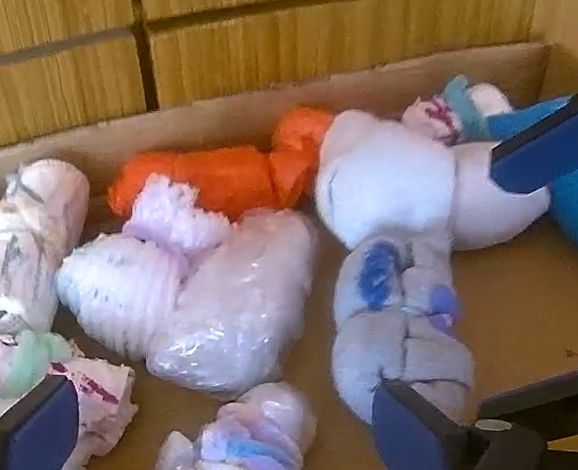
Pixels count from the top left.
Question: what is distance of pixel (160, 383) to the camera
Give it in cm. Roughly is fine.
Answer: 22 cm

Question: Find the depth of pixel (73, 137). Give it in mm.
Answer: 268 mm

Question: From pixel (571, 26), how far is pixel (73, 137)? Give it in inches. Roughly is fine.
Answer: 10 in

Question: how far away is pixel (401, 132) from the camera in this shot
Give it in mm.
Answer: 259 mm

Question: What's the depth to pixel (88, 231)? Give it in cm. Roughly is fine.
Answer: 27 cm

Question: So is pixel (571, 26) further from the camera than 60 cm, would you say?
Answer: no

